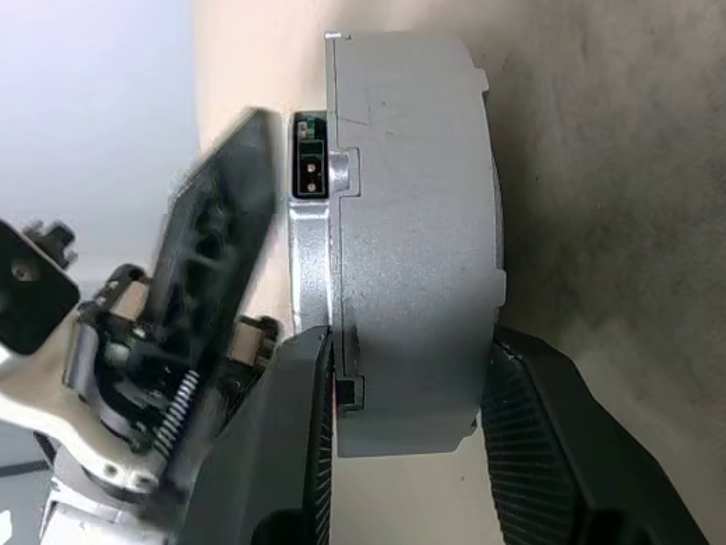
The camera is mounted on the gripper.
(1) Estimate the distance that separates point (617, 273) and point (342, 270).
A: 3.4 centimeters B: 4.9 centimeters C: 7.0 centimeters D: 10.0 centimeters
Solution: B
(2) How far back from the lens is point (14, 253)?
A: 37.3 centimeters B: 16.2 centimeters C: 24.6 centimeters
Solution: B
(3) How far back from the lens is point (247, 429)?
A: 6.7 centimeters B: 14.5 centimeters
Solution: A
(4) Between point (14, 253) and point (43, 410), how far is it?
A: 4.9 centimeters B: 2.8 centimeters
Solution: A
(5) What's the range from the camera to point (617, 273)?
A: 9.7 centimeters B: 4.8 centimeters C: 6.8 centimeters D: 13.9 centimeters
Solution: A
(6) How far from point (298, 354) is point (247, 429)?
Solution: 1.4 centimeters
